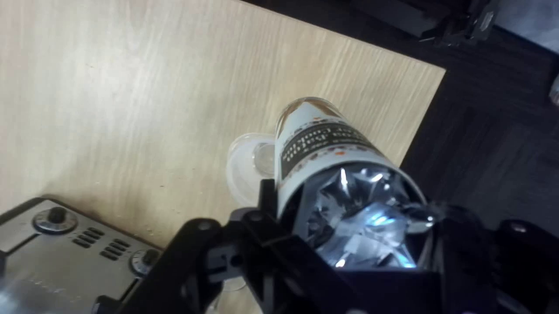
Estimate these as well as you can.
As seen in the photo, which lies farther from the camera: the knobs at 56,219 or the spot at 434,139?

The spot at 434,139

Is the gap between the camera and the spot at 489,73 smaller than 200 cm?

Yes

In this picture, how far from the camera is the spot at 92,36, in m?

0.41 m

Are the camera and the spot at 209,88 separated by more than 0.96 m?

No

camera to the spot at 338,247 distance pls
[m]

0.13 m

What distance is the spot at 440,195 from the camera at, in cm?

121 cm

